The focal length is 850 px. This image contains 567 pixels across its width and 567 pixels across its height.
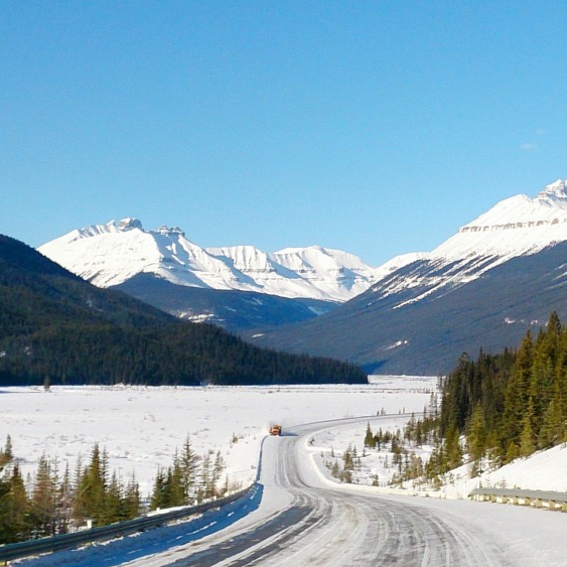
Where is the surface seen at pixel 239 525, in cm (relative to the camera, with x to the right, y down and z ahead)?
(-130, 726, 2553)

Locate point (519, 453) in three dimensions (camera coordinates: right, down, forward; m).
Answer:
(21.41, 15.49, 75.25)

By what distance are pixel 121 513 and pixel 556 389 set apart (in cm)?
4404

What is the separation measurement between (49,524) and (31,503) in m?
4.74

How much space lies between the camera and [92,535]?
17849mm

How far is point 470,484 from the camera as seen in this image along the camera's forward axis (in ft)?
223

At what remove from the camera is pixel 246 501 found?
42.5 meters

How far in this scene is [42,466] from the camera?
211 ft

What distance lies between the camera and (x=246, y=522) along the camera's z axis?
2693cm

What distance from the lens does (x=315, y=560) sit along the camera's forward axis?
15363mm

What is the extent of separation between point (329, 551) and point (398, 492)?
3919cm

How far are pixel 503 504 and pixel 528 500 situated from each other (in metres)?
1.76

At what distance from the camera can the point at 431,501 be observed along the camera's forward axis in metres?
39.9

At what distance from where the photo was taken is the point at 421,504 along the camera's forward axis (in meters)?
36.0

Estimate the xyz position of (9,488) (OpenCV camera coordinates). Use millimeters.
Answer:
(-13107, 9914, 41965)

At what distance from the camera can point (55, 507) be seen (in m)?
58.6

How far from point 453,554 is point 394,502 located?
23184mm

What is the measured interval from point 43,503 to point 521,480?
31.9 metres
